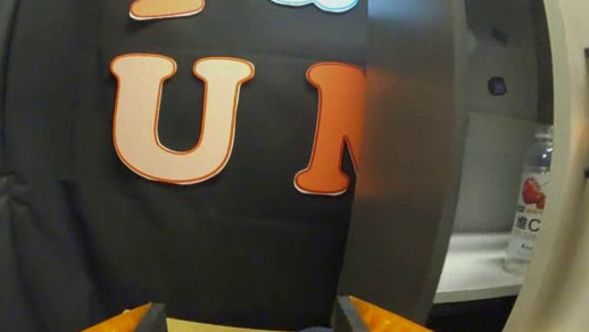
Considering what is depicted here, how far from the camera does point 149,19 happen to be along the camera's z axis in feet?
2.428

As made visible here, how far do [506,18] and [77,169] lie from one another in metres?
1.046

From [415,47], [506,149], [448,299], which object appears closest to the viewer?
[448,299]

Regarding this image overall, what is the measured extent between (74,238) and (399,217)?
0.747m

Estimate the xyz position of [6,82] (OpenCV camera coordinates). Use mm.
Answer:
(-680, -219, 644)

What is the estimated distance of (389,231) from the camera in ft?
1.438

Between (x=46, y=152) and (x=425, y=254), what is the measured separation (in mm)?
815

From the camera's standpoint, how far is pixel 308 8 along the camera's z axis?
753 millimetres

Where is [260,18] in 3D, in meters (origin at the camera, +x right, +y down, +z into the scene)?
(-0.068, -0.373, 0.750)

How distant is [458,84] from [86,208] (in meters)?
0.801

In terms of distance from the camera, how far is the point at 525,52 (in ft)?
2.052

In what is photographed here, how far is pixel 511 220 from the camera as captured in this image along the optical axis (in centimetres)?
63.7

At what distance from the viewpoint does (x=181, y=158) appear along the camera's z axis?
0.750 meters

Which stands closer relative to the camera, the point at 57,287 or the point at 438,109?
the point at 438,109

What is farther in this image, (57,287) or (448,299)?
(57,287)

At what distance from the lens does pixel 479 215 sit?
24.91 inches

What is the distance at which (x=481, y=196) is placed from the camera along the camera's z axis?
2.066ft

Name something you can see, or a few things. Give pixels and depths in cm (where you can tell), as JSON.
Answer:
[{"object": "clear bottle", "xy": [532, 194]}, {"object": "white shelf", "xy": [478, 268], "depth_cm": 40.0}, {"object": "grey cabinet", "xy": [415, 104], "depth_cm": 39.7}]
